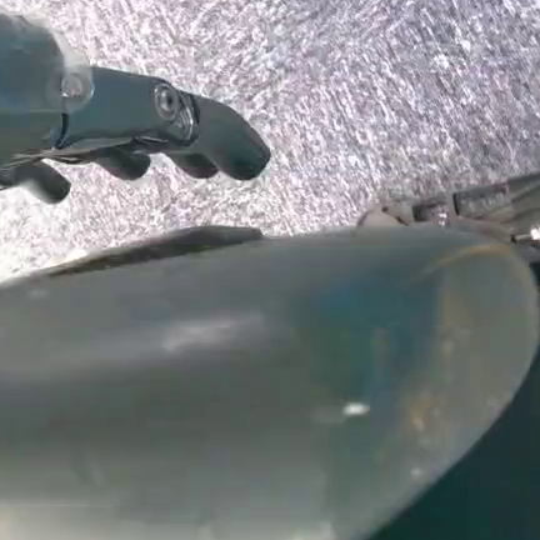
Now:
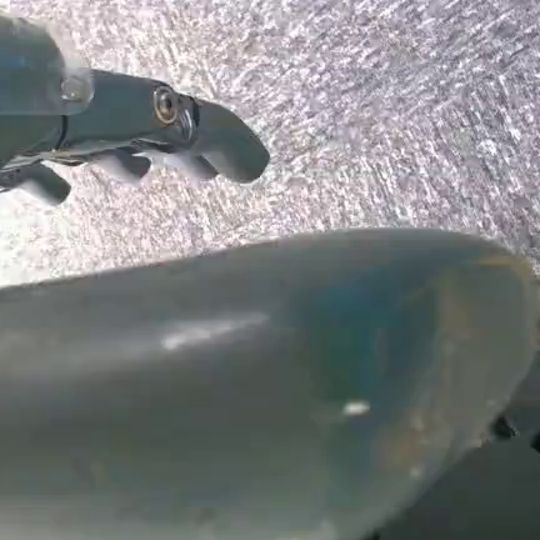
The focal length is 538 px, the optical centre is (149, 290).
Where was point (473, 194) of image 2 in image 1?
[429, 110]
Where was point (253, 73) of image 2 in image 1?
[210, 13]
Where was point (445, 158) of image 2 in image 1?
[401, 77]
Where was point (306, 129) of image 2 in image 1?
[266, 64]
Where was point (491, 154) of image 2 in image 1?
[444, 68]
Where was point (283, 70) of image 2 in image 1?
[239, 7]
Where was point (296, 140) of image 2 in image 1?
[257, 76]
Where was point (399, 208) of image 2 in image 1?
[359, 133]
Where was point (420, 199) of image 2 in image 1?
[379, 121]
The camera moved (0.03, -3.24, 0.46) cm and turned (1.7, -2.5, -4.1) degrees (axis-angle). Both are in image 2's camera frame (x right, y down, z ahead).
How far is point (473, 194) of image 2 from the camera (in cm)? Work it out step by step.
Match in image 1: (429, 110)
Lens distortion: small
With the camera's turn undone = (429, 110) rotated by (-1.7, 2.5, 4.1) degrees = (469, 145)
Disparity in y = 145 − 194 = -49 px
Pixels from centre = 145 − 290 = -145 px
Depth = (focal length × move down − pixels from centre × move ahead) ÷ disparity = (538 × (-3.24) − (-145) × 0.46) ÷ (-49) = (-1743.12 − (-66.7)) ÷ (-49) = -1676.42 ÷ (-49) = 34.2 cm
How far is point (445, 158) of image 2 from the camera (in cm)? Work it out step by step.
Match in image 1: (401, 77)
Lens distortion: small
With the camera's turn undone = (401, 77) rotated by (-1.7, 2.5, 4.1) degrees = (442, 110)
Disparity in y = 110 − 158 = -48 px
Pixels from centre = 110 − 290 = -180 px
Depth = (focal length × move down − pixels from centre × move ahead) ÷ disparity = (538 × (-3.24) − (-180) × 0.46) ÷ (-48) = (-1743.12 − (-82.8)) ÷ (-48) = -1660.32 ÷ (-48) = 34.6 cm
